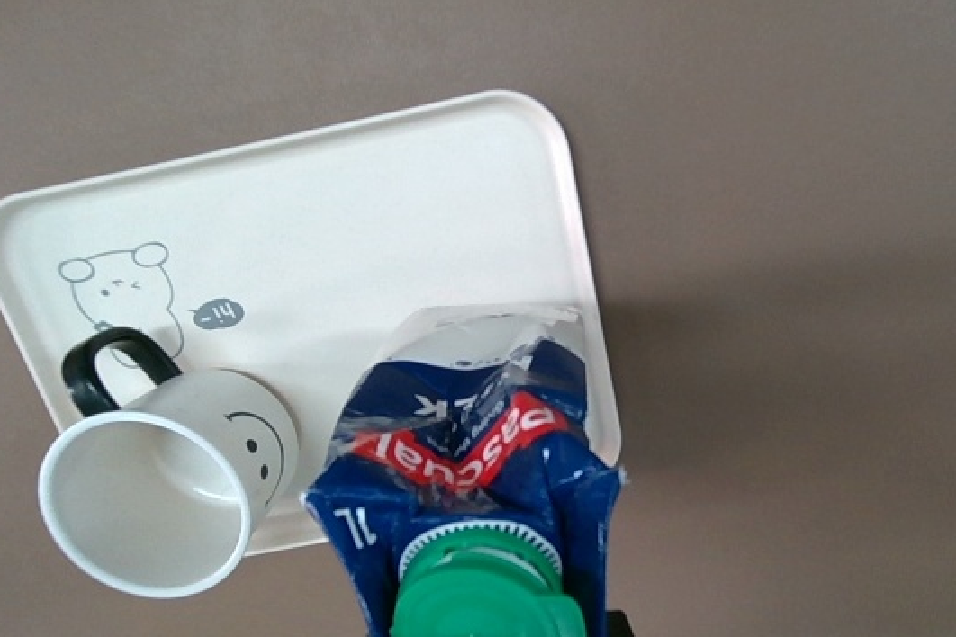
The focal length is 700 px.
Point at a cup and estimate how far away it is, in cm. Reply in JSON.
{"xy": [159, 486], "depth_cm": 38.8}
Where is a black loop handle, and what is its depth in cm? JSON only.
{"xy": [78, 369], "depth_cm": 31.1}
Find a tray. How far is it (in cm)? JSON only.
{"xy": [270, 258], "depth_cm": 36.6}
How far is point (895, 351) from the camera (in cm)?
39.2
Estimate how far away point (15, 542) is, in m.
0.42
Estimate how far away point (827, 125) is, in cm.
35.3
